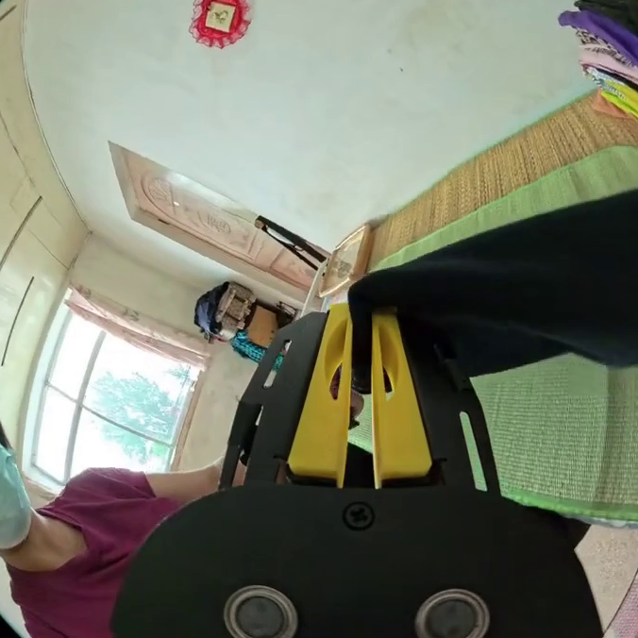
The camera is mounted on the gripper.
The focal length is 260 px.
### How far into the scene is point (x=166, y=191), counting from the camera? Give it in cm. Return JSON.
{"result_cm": 199.3}

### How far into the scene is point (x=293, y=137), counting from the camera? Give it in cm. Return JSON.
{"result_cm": 111.8}

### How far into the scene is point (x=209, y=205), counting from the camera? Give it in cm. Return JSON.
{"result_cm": 203.9}

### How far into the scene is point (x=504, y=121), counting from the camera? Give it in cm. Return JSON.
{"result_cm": 60.1}

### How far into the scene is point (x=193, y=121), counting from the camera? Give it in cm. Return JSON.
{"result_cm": 115.0}

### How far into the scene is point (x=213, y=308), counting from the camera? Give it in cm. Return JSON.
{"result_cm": 295.3}

